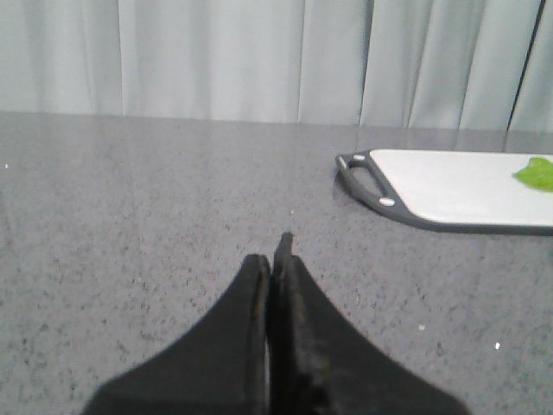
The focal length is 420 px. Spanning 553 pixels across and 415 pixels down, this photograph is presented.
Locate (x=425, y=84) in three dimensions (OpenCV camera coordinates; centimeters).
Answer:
(26.4, -18.5, 75.9)

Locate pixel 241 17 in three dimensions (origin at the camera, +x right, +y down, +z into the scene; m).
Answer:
(-0.059, -0.283, 0.707)

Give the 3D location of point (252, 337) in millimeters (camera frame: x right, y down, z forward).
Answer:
(-4, 27, 77)

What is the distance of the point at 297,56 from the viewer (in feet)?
2.40

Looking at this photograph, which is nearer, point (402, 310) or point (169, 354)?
point (169, 354)

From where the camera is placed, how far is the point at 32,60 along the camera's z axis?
72.4 centimetres

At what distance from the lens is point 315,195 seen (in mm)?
456

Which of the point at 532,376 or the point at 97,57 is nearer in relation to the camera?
the point at 532,376

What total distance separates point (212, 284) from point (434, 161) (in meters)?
0.39

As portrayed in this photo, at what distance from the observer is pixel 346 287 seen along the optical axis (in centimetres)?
30.1

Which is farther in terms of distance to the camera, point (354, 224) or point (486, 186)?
point (486, 186)

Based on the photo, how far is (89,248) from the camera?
13.21 inches

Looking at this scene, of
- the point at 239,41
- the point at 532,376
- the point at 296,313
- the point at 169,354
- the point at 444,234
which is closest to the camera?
the point at 169,354

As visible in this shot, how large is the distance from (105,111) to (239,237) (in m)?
0.52

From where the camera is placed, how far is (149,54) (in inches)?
28.54

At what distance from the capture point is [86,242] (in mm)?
344

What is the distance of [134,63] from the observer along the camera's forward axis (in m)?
0.73

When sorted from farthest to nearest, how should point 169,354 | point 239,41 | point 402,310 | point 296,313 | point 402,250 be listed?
point 239,41, point 402,250, point 402,310, point 296,313, point 169,354

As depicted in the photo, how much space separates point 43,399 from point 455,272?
0.913ft

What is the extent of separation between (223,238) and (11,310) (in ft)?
0.51

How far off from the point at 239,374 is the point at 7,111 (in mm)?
852

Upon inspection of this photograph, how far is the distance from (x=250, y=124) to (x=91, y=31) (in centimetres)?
30.1

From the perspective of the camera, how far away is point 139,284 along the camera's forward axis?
0.29 metres
